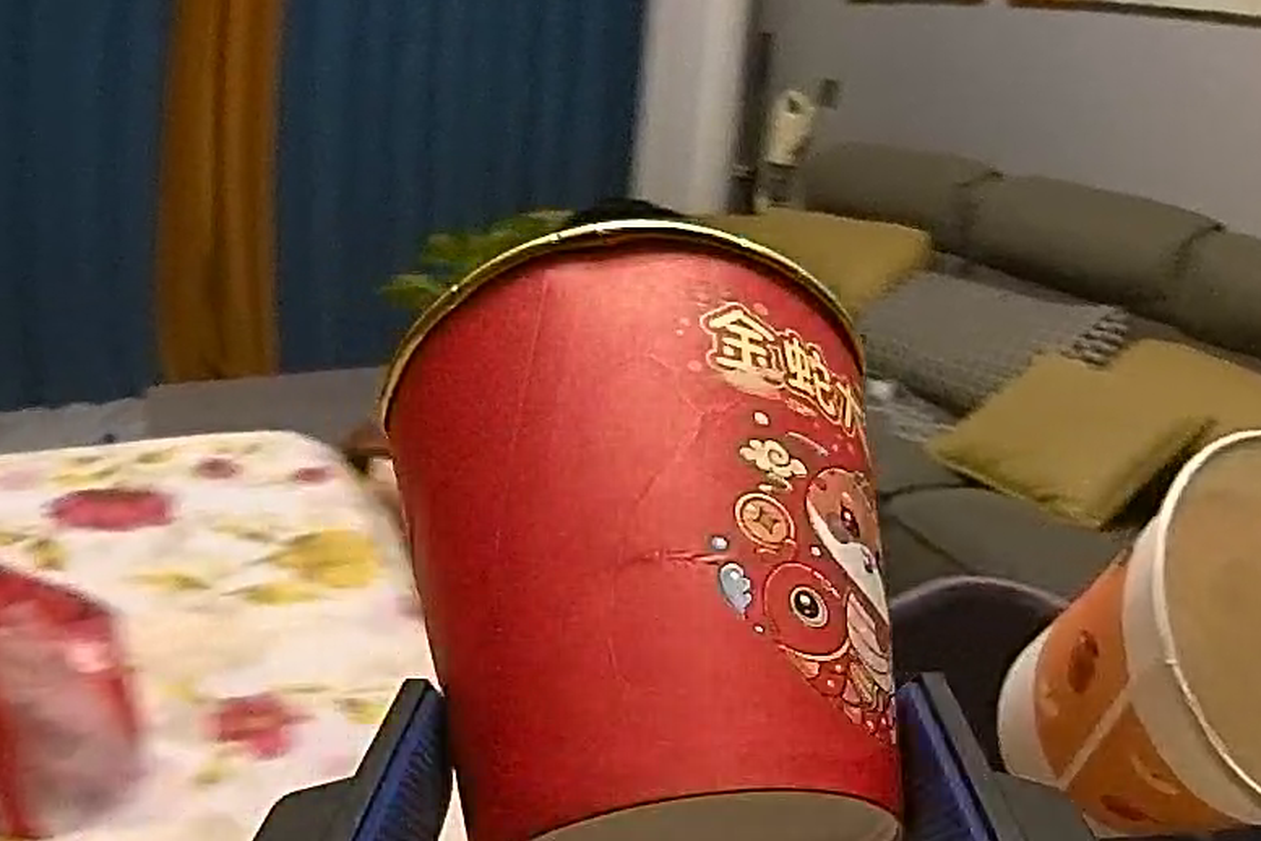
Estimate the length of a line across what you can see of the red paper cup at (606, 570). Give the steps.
True size ~ 5.7 cm
Edges: (419, 599), (879, 529)
Size in pixels = sqrt((879 - 419)**2 + (599 - 529)**2) = 465 px
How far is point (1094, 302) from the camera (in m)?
2.102
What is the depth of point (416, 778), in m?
0.099
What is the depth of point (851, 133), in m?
3.022
